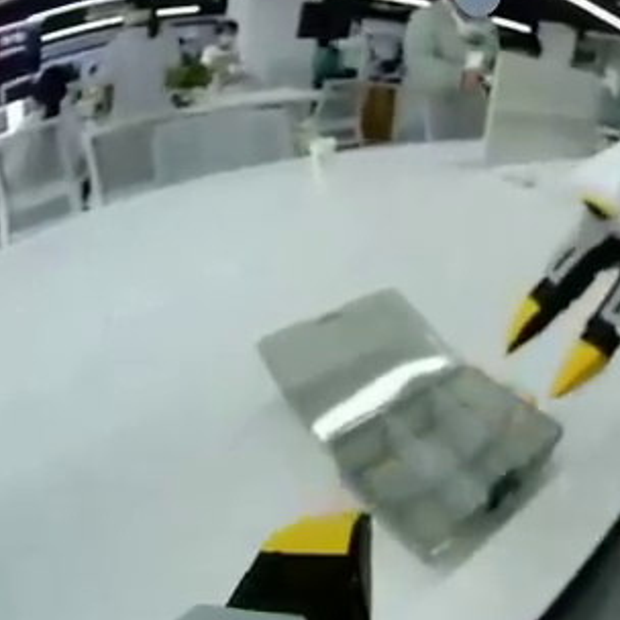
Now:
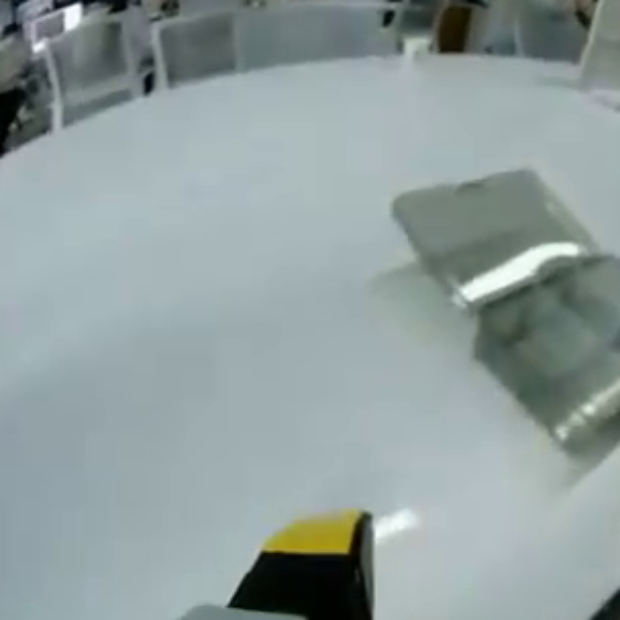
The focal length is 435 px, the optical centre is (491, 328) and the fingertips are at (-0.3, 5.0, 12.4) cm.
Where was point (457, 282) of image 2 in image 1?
[316, 415]
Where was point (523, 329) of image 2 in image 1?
[385, 451]
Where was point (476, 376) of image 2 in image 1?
[344, 499]
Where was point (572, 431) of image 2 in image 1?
[429, 543]
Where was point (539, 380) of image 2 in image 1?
[392, 502]
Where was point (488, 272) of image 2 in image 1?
[346, 401]
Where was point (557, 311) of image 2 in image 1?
[417, 429]
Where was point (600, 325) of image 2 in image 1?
[458, 439]
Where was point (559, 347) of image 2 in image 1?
[419, 465]
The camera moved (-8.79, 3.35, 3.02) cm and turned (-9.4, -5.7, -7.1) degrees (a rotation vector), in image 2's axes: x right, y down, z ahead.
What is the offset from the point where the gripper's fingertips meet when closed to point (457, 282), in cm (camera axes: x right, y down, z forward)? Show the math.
In image 1: (316, 415)
Lens distortion: too large to triangulate
Depth ≈ 31.7 cm
Right of the camera = (x - centre x) · depth / focal length = (457 - 491) · 31.7 / 435 = -2.5 cm
Down from the camera = (y - centre y) · depth / focal length = (282 - 328) · 31.7 / 435 = -3.4 cm
From the fingertips = (right, down, depth) - fingertips = (-2.5, -3.4, 31.7) - (-0.3, 5.0, 12.4) = (-2.2, -8.4, 19.3) cm
If I closed now, would that point be between the fingertips? no
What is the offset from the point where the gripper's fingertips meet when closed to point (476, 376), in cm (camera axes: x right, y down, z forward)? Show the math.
In image 1: (344, 499)
Lens distortion: too large to triangulate
Depth ≈ 32.0 cm
Right of the camera = (x - centre x) · depth / focal length = (476 - 491) · 32.0 / 435 = -1.1 cm
Down from the camera = (y - centre y) · depth / focal length = (376 - 328) · 32.0 / 435 = 3.5 cm
From the fingertips = (right, down, depth) - fingertips = (-1.1, 3.5, 32.0) - (-0.3, 5.0, 12.4) = (-0.8, -1.5, 19.6) cm
If I closed now, would that point be between the fingertips? no
